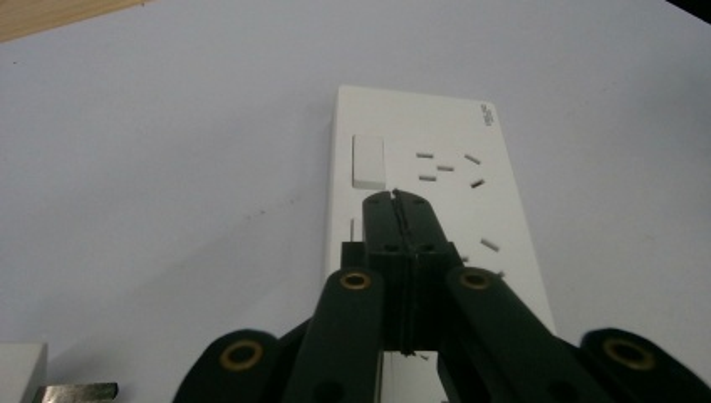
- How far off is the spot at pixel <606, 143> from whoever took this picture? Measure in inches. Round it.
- 9 inches, roughly.
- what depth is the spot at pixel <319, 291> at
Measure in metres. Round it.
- Roughly 0.15 metres.
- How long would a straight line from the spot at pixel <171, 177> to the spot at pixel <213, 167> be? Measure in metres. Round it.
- I'd say 0.02 metres.
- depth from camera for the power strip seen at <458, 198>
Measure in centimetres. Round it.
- 16 centimetres or so.
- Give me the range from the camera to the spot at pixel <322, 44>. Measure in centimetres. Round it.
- 24 centimetres or so.
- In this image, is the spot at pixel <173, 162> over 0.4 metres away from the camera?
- no
